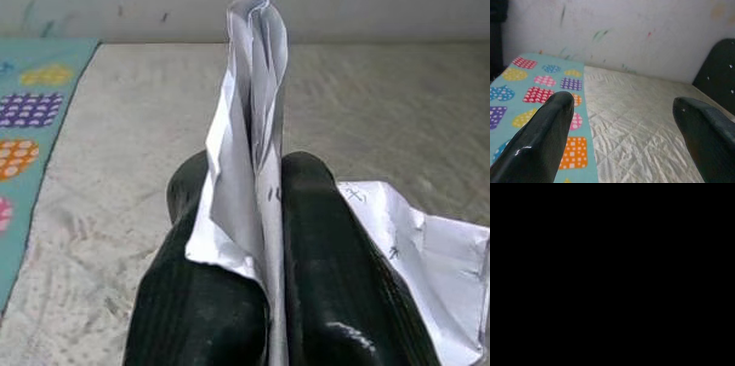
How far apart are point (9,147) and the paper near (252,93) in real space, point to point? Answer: 878 mm.
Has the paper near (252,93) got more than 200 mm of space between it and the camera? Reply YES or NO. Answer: NO.
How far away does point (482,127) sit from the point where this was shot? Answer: 1023 mm.
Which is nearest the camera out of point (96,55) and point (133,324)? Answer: Point (133,324).
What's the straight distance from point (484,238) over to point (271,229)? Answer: 75 mm.
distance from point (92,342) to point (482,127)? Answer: 846 mm.
